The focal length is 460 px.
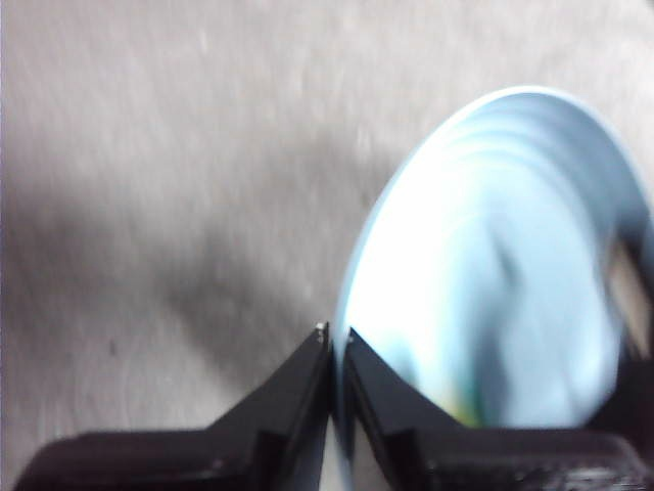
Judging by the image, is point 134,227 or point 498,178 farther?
point 134,227

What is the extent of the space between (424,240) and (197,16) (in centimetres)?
26.9

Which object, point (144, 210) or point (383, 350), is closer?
point (383, 350)

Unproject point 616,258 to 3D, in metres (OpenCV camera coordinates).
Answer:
(0.128, 0.005, 0.211)

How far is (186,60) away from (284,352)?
20.9 centimetres

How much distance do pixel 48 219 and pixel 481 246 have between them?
21.0cm

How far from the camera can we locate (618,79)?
1.865 ft

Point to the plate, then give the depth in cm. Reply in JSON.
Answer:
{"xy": [491, 286], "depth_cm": 18.6}

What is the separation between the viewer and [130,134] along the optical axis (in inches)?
10.86

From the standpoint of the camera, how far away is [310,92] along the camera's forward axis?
0.36m

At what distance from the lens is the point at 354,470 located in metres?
0.10

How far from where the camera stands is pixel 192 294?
256mm

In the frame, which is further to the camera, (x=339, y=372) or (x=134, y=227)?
(x=134, y=227)

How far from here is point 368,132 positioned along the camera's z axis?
37.2 cm

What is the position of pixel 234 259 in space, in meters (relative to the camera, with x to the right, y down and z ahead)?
(-0.059, 0.008, 0.274)

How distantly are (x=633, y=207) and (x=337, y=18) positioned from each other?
11.82 inches

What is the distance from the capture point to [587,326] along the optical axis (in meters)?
0.20

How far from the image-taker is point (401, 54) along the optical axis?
42.9 cm
